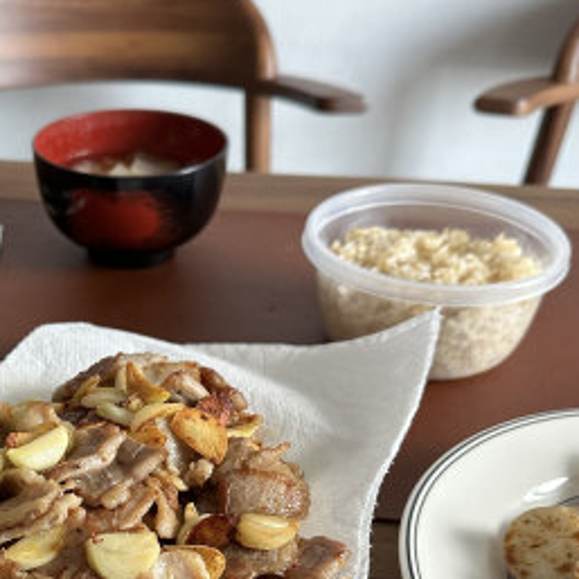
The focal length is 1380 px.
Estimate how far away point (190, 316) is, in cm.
75.0
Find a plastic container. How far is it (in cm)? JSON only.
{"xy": [458, 305], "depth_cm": 66.2}
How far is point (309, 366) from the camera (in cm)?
64.4
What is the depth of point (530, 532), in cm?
54.0
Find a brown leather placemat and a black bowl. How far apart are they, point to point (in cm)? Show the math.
Brown leather placemat: at (199, 307), depth ≈ 75.9 cm
Black bowl: at (129, 181), depth ≈ 74.7 cm
Gap across the image ≈ 7.7 cm
Depth gap = 75.9 − 74.7 = 1.2 cm
Distance = √(gap across the image² + depth gap²) = √(7.7² + 1.2²) = 7.8 cm
